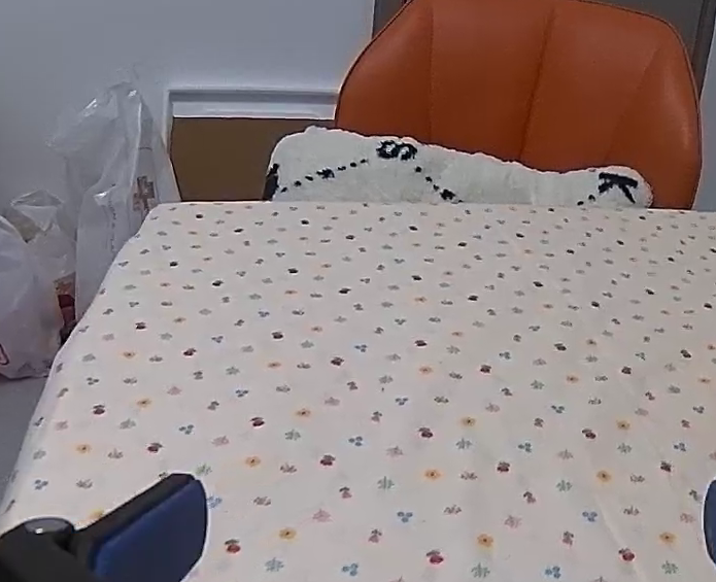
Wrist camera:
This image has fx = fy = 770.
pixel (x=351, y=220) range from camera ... 64.4 centimetres
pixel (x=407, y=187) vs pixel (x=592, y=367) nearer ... pixel (x=592, y=367)
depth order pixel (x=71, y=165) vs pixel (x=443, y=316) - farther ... pixel (x=71, y=165)
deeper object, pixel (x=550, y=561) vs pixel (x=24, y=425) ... pixel (x=24, y=425)
